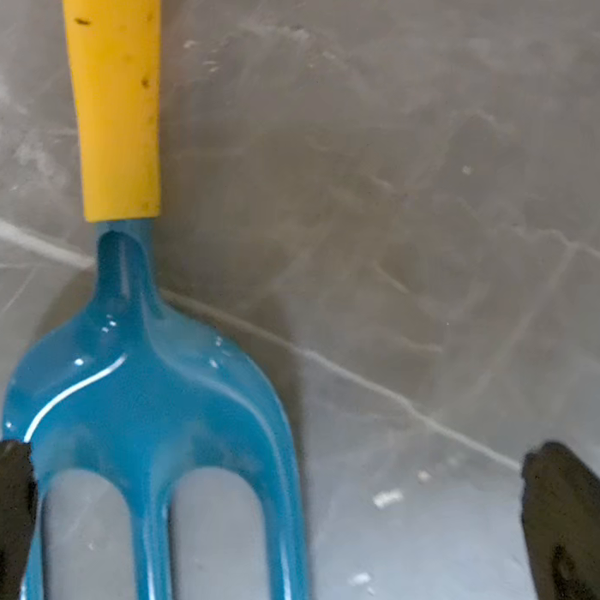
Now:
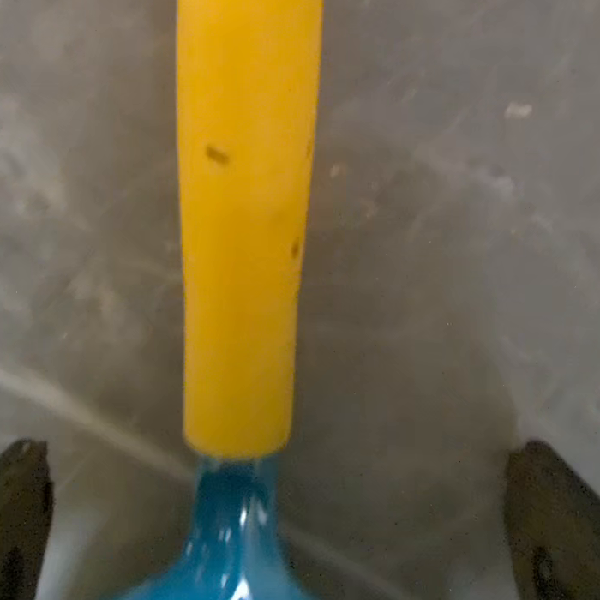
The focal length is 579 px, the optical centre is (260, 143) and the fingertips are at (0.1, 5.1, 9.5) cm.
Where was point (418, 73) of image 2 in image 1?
out of view
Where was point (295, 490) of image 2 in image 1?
[177, 267]
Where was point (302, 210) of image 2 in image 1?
[151, 58]
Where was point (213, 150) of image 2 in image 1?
[80, 19]
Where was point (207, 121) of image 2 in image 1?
[77, 5]
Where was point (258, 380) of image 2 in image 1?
[130, 168]
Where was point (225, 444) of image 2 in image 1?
[111, 214]
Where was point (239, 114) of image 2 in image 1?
out of view
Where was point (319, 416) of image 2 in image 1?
[189, 215]
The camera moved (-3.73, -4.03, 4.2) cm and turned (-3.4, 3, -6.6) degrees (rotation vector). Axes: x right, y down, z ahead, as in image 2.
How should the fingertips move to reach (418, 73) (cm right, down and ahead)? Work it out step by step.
Same point in image 1: out of view, so can't triangulate
Estimated depth: about 10.6 cm
Right of the camera = (x - centre x) * depth / focal length = (418 - 260) * 10.6 / 579 = 2.9 cm
Down from the camera = (y - centre y) * depth / focal length = (73 - 143) * 10.6 / 579 = -1.3 cm
From the fingertips = (right, down, depth) - fingertips = (2.9, -1.3, 10.6) - (0.1, 5.1, 9.5) = (2.8, -6.4, 1.1) cm
Would closing now pinch that exact spot? no
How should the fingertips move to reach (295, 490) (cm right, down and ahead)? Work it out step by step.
Same point in image 1: (177, 267)
Lens distortion: small
Without the rotation = (177, 267) rotated by (3.4, -3, 6.6) degrees = (135, 220)
Parallax in y = 220 - 490 = -270 px
Pixels from centre = 220 - 143 = 77 px
Depth = (focal length * move down - pixels from centre * move ahead) / parallax = (579 * (-4.03) - 77 * 4.2) / (-270) = (-2333.37 - 323.4) / (-270) = -2656.77 / (-270) = 9.8 cm
Right of the camera: about 0.6 cm
Down from the camera: about 5.5 cm
From the fingertips = (right, down, depth) - fingertips = (0.6, 5.5, 9.8) - (0.1, 5.1, 9.5) = (0.5, 0.4, 0.3) cm
Would closing now pinch that exact spot? yes
